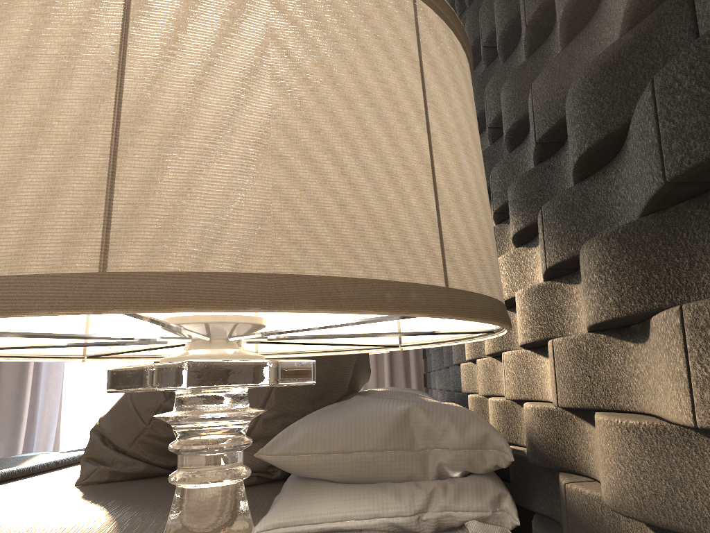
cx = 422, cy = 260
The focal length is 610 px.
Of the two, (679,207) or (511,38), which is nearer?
(679,207)

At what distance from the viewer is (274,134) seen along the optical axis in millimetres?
300

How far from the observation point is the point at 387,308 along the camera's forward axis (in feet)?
1.00

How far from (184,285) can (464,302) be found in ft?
0.51

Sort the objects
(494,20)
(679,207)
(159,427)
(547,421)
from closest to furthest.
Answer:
(679,207) < (547,421) < (494,20) < (159,427)

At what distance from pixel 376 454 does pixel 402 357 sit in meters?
3.34

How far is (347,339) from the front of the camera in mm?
692

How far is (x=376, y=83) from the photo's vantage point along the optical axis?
1.13 ft

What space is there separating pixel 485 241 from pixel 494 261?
2 centimetres

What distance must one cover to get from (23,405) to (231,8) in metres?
4.37

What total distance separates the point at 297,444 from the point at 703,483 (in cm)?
78

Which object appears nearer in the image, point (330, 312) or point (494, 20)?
point (330, 312)

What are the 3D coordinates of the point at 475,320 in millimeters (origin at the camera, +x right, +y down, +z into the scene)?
(32, 36, 362)

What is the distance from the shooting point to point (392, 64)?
1.17 ft

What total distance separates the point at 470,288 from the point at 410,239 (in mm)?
58

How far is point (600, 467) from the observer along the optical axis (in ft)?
2.30

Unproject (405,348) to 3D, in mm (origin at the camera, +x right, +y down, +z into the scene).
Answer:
(-18, 95, 655)

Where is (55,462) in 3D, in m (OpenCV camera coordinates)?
(-1.16, 0.64, 1.94)

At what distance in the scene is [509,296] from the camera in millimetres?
1238

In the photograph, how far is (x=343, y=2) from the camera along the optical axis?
1.13 feet

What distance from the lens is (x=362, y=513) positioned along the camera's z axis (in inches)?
42.2

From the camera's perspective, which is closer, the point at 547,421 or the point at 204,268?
the point at 204,268

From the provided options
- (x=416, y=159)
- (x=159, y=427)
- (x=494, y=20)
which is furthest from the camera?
(x=159, y=427)
